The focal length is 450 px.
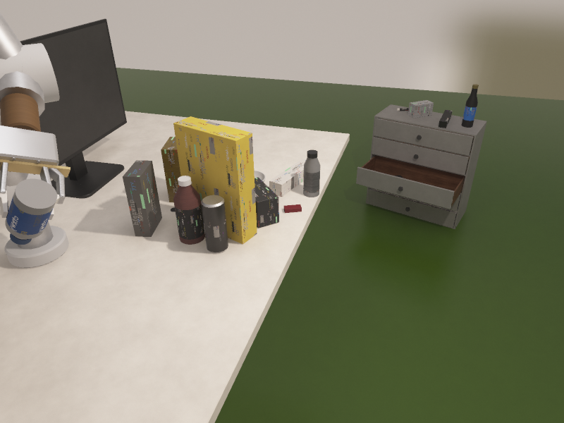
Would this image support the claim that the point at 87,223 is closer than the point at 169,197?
Yes

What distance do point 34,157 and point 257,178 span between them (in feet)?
2.050

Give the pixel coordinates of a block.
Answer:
(292, 208)

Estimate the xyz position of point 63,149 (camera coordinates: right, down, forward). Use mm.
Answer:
(-631, -180, 1299)

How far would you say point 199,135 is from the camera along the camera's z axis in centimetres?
102.4

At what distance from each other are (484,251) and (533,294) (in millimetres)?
375

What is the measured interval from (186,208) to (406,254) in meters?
1.755

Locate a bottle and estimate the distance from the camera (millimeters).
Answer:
(188, 212), 1060 millimeters

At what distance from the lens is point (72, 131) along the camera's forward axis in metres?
1.327

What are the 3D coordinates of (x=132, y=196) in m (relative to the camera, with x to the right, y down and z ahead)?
(-0.359, -0.036, 1.077)

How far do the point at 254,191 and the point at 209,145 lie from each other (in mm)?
152

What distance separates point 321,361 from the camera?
1896 millimetres

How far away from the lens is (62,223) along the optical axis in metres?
1.194

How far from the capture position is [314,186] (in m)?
1.284

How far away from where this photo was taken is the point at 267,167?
1.475m

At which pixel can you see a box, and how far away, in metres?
(221, 170), 1.032 metres

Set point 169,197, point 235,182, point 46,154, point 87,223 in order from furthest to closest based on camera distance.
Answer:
point 169,197 → point 87,223 → point 235,182 → point 46,154

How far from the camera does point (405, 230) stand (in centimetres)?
273.0

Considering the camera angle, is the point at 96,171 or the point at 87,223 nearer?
the point at 87,223

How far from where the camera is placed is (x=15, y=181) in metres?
0.946
